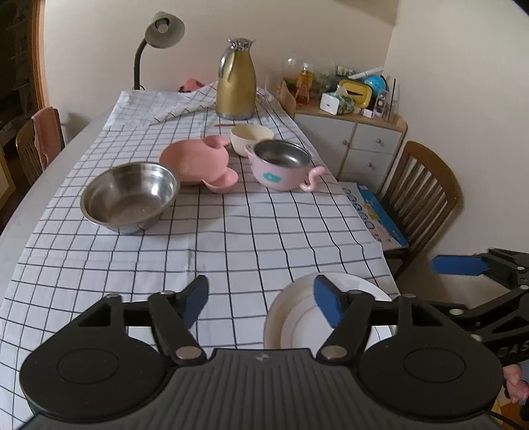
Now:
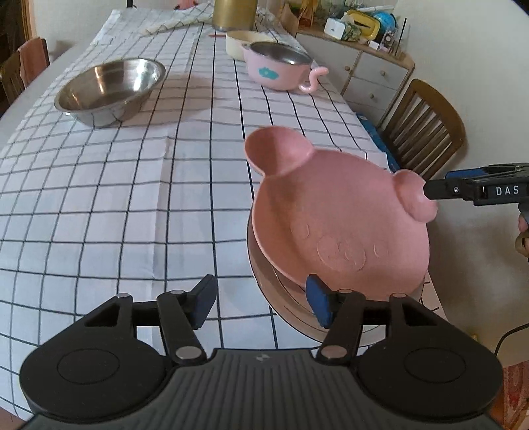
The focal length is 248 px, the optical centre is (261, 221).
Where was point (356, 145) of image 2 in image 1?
[354, 240]
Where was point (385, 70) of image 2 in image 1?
[380, 137]
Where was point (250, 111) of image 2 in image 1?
[258, 217]
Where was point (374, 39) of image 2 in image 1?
[367, 106]
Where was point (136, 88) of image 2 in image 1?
[154, 193]
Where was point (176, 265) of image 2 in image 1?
hidden
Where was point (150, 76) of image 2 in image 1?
[166, 183]
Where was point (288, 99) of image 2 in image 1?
[291, 199]
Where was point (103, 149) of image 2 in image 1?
[131, 257]
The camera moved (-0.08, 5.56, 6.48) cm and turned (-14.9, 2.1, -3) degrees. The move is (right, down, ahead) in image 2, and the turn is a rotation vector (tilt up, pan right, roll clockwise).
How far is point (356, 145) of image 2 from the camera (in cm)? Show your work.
Match in image 1: (354, 240)
Lens distortion: too large to triangulate
Estimated depth: about 38.6 cm
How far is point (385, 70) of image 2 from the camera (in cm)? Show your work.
Match in image 1: (380, 137)
Lens distortion: too large to triangulate
Estimated depth: about 87.5 cm
